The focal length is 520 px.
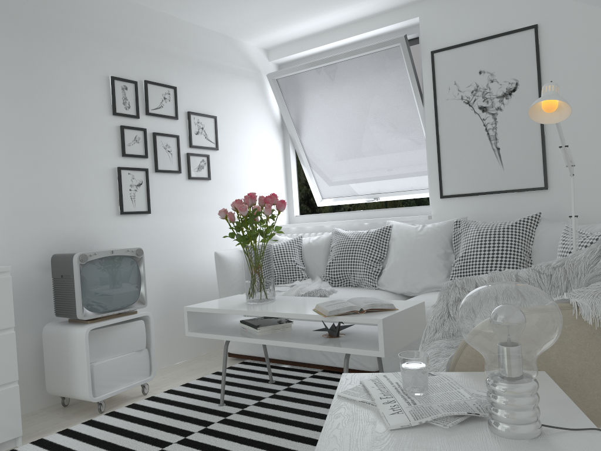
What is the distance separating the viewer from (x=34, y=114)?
292 centimetres

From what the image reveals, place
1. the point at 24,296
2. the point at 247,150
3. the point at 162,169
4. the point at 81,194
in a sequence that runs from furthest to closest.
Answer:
the point at 247,150
the point at 162,169
the point at 81,194
the point at 24,296

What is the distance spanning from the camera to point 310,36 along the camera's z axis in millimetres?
4388

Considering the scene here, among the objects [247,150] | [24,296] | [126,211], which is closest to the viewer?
[24,296]

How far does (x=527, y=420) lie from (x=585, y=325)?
1.71 feet

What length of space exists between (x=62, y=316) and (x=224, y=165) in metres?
1.79

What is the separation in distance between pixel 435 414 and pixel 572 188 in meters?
1.52

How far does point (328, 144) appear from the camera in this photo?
15.2ft

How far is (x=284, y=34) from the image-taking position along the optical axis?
4.29m

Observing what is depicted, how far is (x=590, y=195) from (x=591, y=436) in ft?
8.88

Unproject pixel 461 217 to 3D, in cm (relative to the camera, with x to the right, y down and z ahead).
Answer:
(106, -5, 343)

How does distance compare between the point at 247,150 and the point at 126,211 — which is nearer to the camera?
the point at 126,211

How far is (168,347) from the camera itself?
3.60 m

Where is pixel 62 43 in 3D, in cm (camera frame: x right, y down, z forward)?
(-141, -107, 308)

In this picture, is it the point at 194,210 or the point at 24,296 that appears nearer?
the point at 24,296

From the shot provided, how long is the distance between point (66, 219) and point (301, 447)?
189cm

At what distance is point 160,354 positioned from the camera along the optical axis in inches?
139

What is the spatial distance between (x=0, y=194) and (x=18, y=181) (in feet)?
0.40

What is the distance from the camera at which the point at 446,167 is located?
3757 mm

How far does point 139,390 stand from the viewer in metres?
3.09

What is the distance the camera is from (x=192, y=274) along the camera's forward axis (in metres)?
3.81

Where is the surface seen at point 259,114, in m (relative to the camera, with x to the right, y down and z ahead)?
(-0.36, -0.97, 4.52)

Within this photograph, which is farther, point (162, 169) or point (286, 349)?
point (162, 169)
